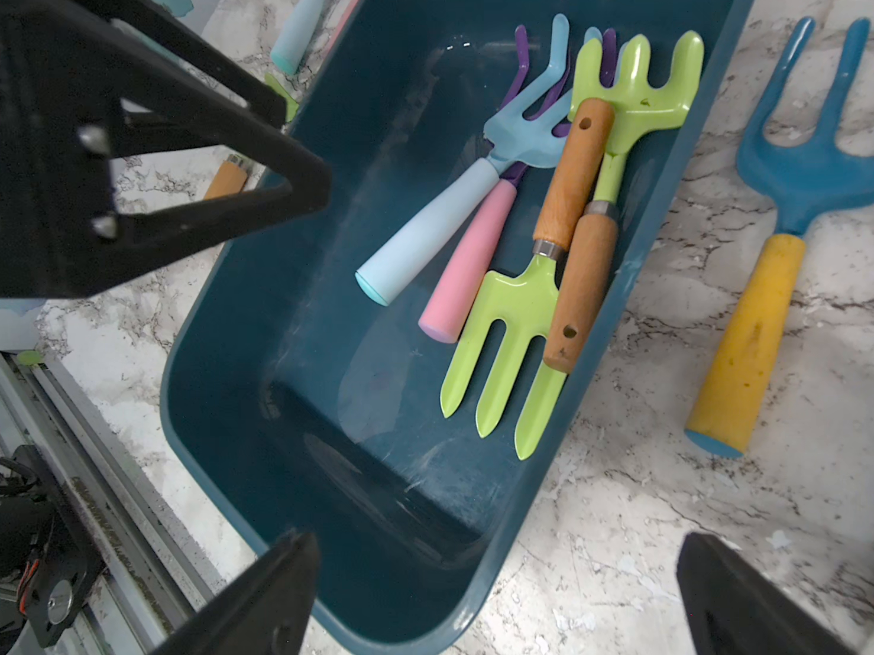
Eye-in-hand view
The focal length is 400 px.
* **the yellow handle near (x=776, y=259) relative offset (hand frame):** Right: 13.4 cm, up: 3.4 cm and forward: 12.0 cm.
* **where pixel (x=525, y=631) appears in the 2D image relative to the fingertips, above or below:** Below.
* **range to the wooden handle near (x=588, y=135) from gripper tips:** 19.8 cm.
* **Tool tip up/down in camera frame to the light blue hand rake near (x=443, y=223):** Up.
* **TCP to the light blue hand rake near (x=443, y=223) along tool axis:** 16.3 cm.
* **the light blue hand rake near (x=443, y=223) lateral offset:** Left: 2.6 cm.
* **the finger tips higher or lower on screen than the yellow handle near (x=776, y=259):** Lower.
